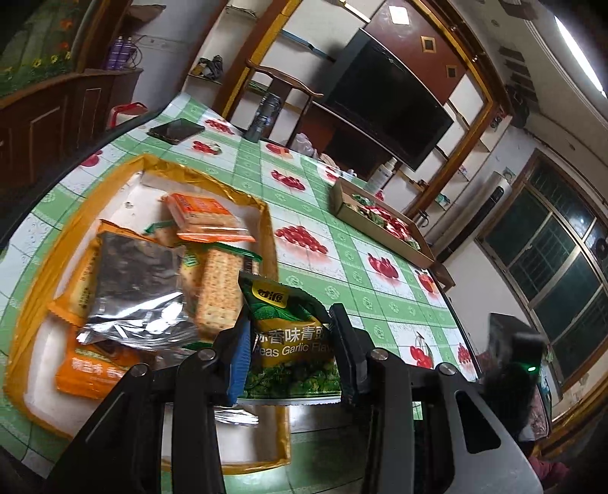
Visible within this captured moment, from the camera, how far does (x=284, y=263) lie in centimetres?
29.5

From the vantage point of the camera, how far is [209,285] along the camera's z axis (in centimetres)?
16.4

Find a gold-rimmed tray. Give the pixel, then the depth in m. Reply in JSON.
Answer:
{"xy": [266, 213], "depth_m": 0.289}

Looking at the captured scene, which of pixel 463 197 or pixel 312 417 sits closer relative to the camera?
pixel 312 417

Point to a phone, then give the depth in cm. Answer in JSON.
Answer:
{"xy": [175, 129], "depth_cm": 41.0}

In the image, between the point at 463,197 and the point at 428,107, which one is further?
the point at 463,197

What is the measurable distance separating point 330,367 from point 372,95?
5.930 ft

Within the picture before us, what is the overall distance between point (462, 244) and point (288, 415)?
314.1 cm

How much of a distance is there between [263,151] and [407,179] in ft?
6.632

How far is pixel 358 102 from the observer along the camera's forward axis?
1.396 meters

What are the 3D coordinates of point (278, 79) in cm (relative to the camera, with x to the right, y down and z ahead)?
(-6.8, -84.7, 94.7)

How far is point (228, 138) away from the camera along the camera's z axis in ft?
1.777

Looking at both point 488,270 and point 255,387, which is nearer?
point 255,387

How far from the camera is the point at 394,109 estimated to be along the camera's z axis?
1458mm

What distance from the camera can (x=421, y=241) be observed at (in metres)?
0.609

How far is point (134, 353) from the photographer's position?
114mm

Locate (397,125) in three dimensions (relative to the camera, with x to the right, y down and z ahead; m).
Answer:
(0.851, -0.997, 1.568)

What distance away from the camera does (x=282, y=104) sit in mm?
1054

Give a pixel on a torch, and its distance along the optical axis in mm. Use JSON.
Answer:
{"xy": [262, 118], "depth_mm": 570}

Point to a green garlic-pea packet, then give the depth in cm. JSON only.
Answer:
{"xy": [293, 334], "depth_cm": 10.3}

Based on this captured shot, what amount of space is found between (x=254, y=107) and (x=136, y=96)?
0.890m
